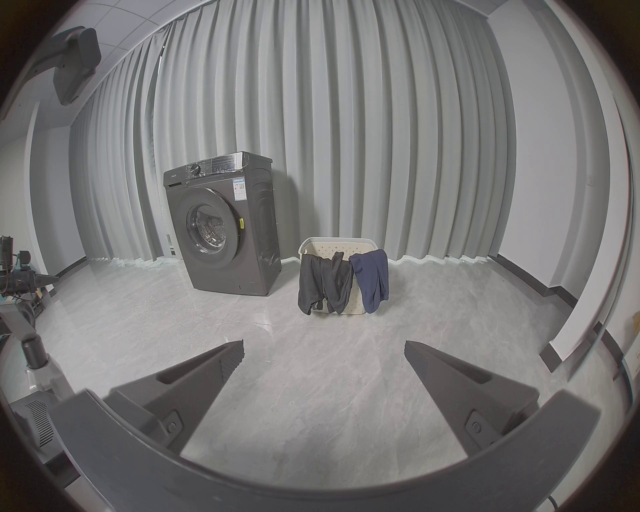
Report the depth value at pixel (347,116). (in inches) 41.5 inches
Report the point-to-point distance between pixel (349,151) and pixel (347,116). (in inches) 10.6 inches
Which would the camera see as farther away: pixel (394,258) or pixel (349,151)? pixel (394,258)
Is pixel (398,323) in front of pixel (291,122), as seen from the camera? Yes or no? yes
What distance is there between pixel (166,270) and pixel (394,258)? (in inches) 87.8 inches
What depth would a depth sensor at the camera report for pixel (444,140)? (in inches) 41.4 inches
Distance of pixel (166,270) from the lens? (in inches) 55.6 inches
